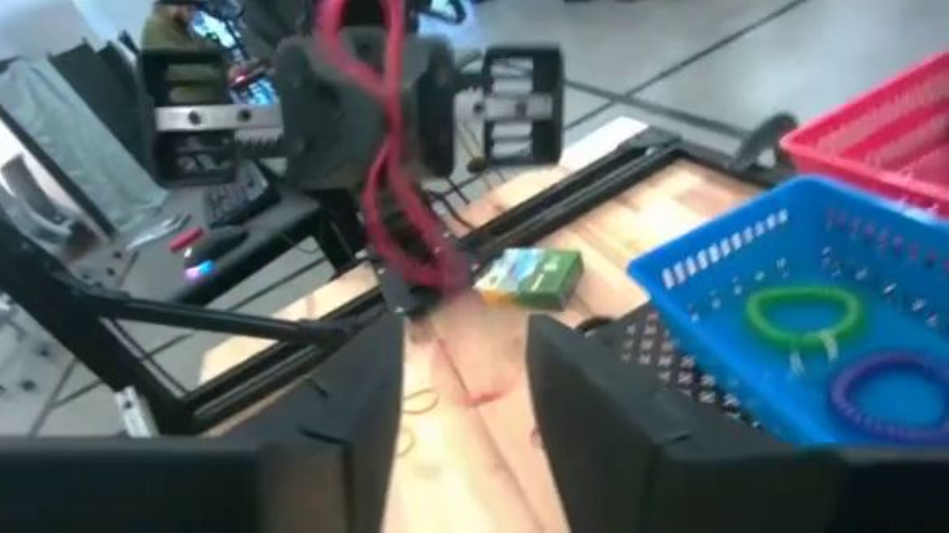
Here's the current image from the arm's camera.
remaining TCP advance to the blue basket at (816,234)?
Answer: About 0.171 m
to reach the blue basket do the jaws go right?
Answer: Yes
